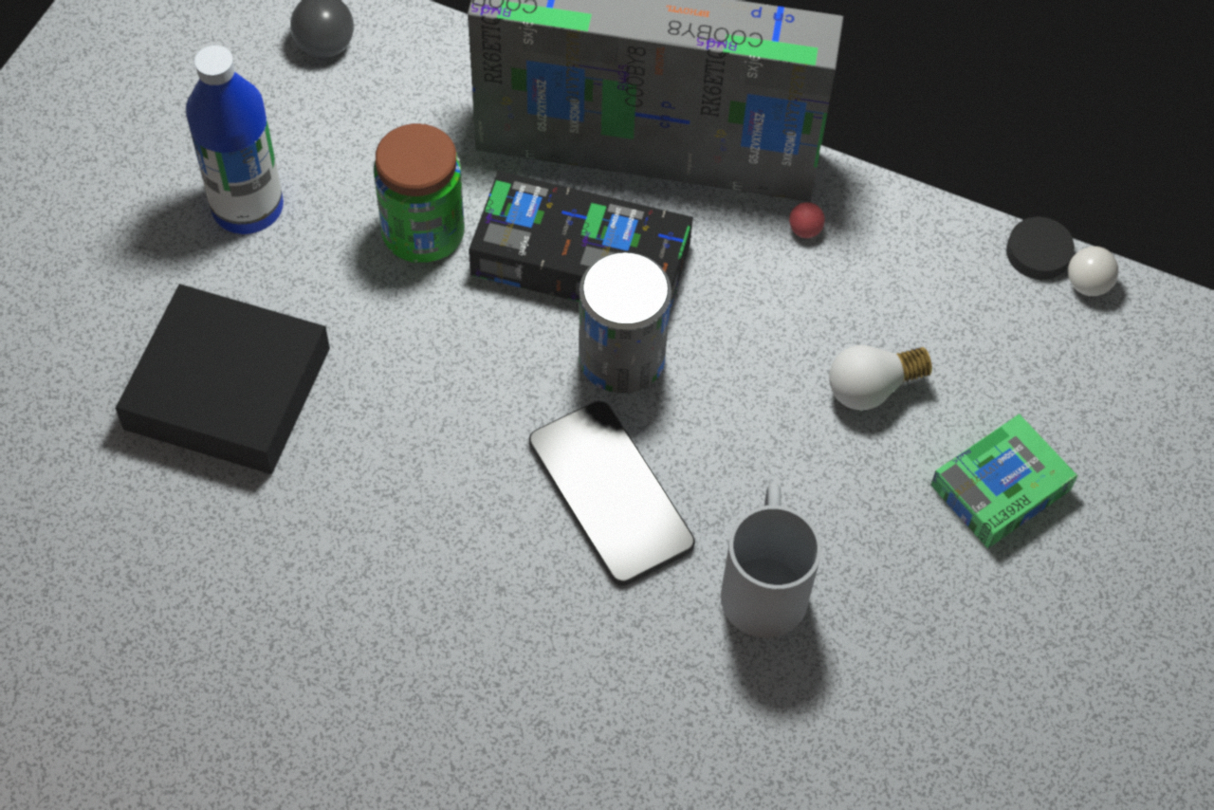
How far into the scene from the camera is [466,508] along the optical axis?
5.315 ft

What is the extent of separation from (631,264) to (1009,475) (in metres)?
0.35

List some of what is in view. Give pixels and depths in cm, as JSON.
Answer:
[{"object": "ball", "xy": [321, 27], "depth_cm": 180.2}, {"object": "bulb", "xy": [874, 374], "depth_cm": 163.2}]

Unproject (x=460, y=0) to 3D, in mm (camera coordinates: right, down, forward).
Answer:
(-219, -604, 2969)

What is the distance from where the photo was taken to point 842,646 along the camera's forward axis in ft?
5.14

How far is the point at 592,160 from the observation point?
1782 millimetres

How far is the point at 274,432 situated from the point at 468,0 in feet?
4.92

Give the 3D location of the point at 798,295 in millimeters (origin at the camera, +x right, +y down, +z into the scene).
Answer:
(166, -95, 1730)

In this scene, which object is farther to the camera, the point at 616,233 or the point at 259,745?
the point at 616,233

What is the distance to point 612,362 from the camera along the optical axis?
64.20 inches

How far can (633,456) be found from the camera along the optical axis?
5.373 feet

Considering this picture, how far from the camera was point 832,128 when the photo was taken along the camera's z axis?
9.398 feet

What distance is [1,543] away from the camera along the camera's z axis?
1.60 metres

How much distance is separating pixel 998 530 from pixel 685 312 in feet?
1.08

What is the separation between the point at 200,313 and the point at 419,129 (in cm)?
23.9

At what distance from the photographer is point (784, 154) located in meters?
1.73

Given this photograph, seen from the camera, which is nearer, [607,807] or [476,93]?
[607,807]

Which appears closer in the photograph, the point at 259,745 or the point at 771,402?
the point at 259,745
